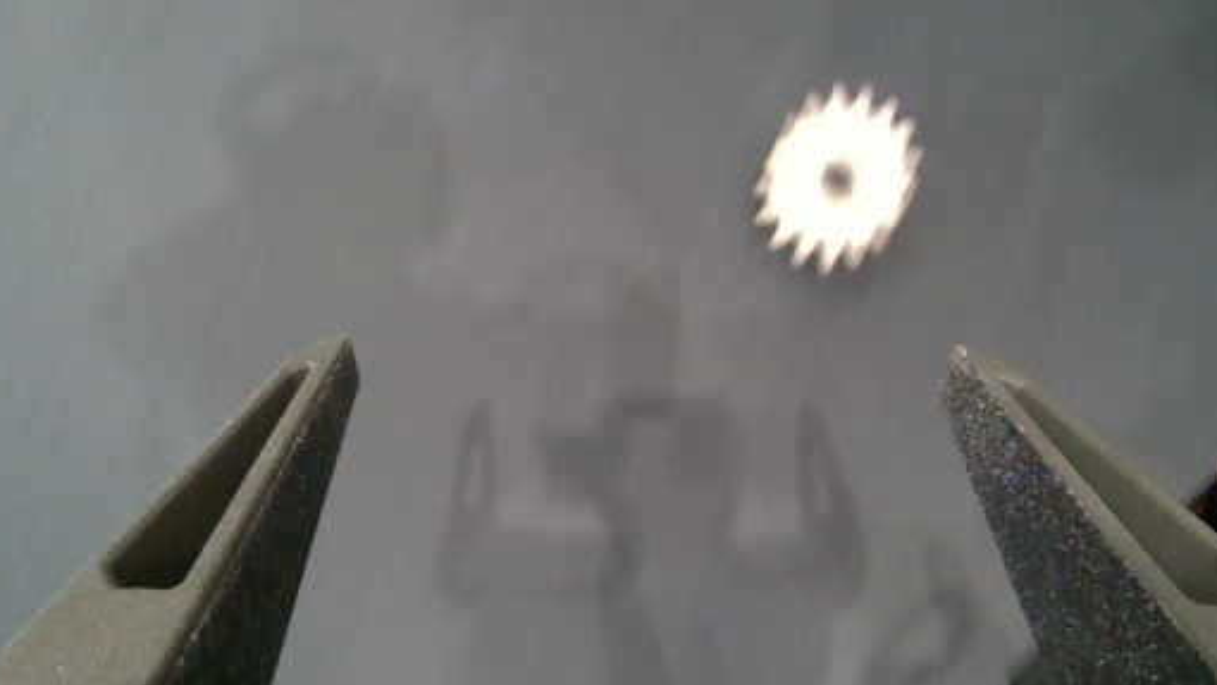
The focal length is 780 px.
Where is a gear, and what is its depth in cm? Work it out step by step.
Location: (836, 182)
Edges: (773, 148), (902, 209)
Size in the image = √((902 - 773)² + (209 - 148)²) = 143 px
True size ≈ 4.0 cm
Depth = focal length · true size / size in the image = 780 · 4.0 / 143 = 21.8 cm
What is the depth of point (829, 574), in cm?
24.2
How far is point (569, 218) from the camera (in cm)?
24.2
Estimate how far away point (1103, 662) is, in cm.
8.5
